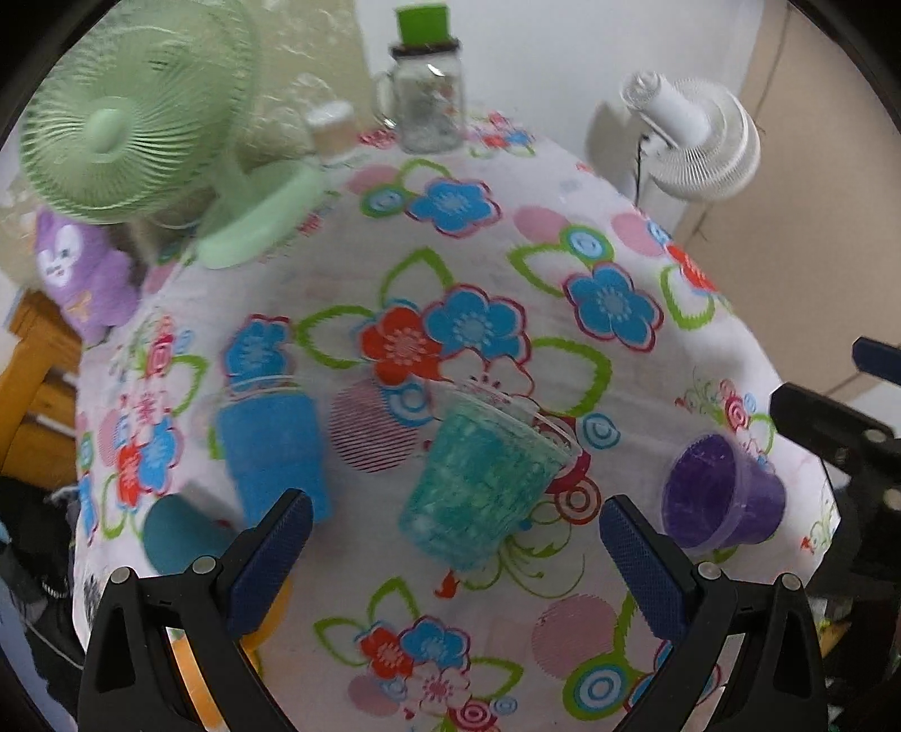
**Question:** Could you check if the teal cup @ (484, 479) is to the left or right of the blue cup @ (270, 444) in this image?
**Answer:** right

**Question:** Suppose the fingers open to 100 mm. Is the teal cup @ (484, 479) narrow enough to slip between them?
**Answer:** Yes.

